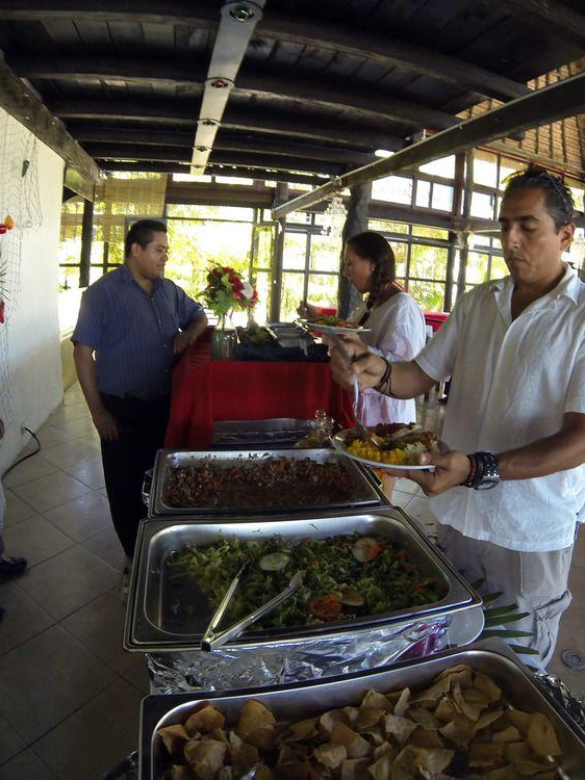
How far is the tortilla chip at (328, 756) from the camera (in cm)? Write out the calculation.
Endpoints: (313, 755), (346, 755)
Actual size ≈ 4.2 cm
Size in pixels = 346 − 313 = 33 px
Focal length ≈ 550 px
Distance = focal length × actual size / size in pixels = 550 × 4.2 / 33 = 70.0 cm
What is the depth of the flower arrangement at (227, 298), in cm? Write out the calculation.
Endpoints: (222, 265), (222, 325)
Actual size ≈ 28.6 cm
Size in pixels = 325 − 265 = 60 px
Distance = focal length × actual size / size in pixels = 550 × 28.6 / 60 = 262.2 cm
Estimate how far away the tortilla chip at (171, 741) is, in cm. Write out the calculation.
Endpoints: (165, 726), (177, 754)
Actual size ≈ 3.9 cm
Size in pixels = √((177 − 165)² + (754 − 726)²) = 30 px
Distance = focal length × actual size / size in pixels = 550 × 3.9 / 30 = 71.5 cm
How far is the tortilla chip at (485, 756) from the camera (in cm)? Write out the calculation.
Endpoints: (467, 754), (504, 754)
Actual size ≈ 4.9 cm
Size in pixels = 504 − 467 = 37 px
Distance = focal length × actual size / size in pixels = 550 × 4.9 / 37 = 72.8 cm
